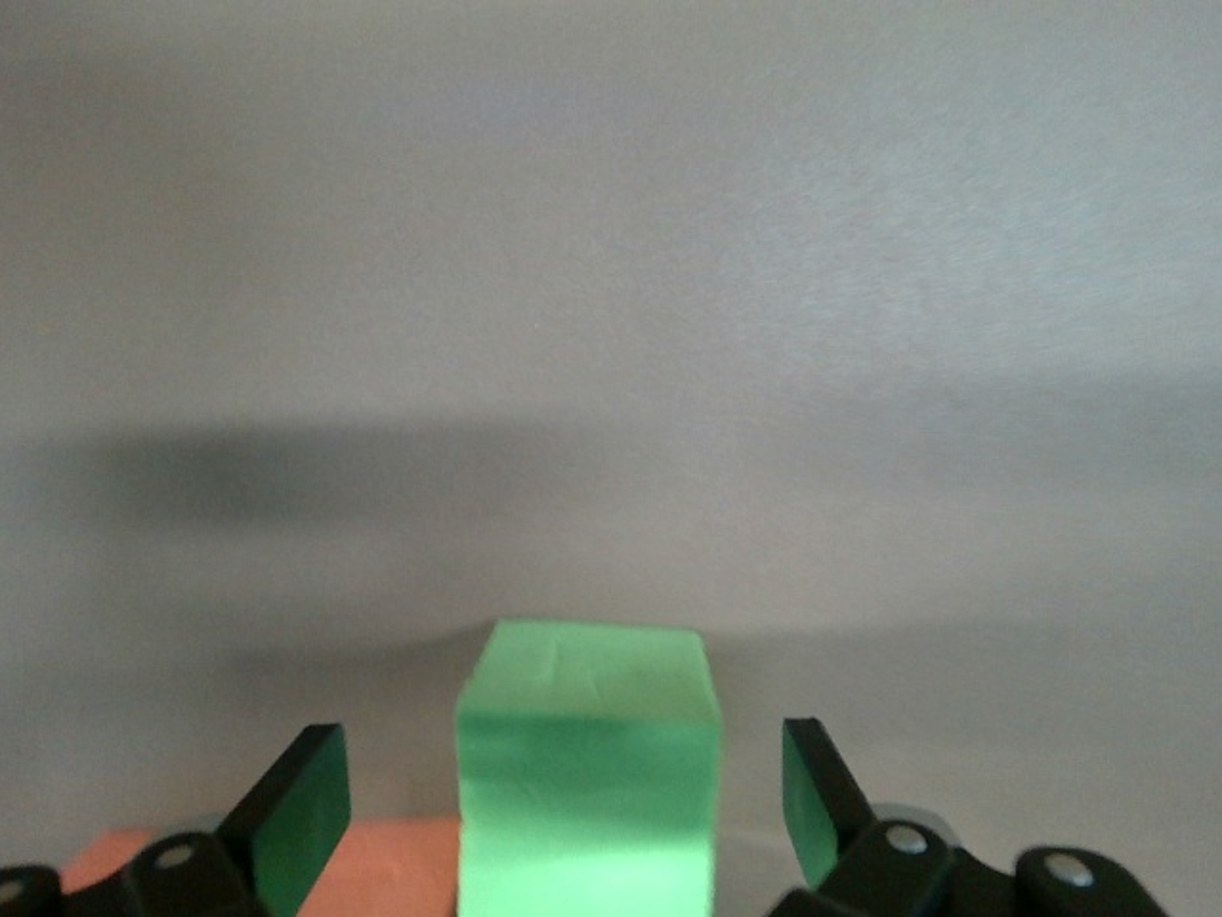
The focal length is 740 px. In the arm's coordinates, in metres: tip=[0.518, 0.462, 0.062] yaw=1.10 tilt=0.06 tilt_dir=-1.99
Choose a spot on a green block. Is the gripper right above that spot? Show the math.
Green block: at (587, 721)
Going straight down, the gripper lands at: (566, 730)
Error right in the image: about 0.005 m
Error up in the image: about 0.003 m
Image right, in the arm's axes = (cos(yaw), sin(yaw)) = (cos(1.10), sin(1.10)) = (0.454, 0.891)
Image up, in the arm's axes = (-sin(yaw), cos(yaw)) = (-0.891, 0.454)
Move = error right * image right + error up * image up = 0.005 * (0.454, 0.891) + 0.003 * (-0.891, 0.454) = (0.000, 0.006) m
Goal = tip + move = (0.518, 0.462) + (0.000, 0.006) = (0.518, 0.468) m
Distance to move = sqrt(0.000^2 + 0.006^2) = 0.006 m
Lined up (within 0.02 m)? 0.006 < 0.02, so yes
